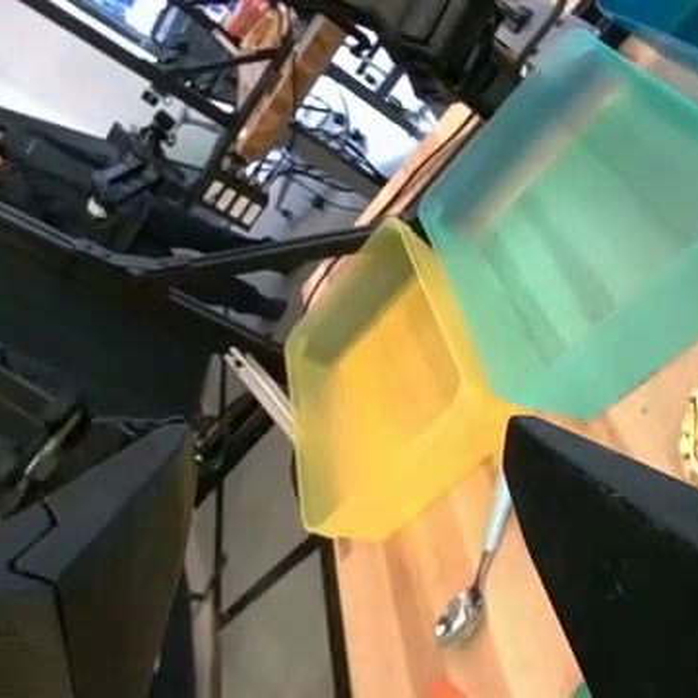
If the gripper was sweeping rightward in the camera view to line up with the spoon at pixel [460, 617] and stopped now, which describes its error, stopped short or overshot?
stopped short

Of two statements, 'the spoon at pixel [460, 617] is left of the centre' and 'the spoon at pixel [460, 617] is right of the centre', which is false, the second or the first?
the first

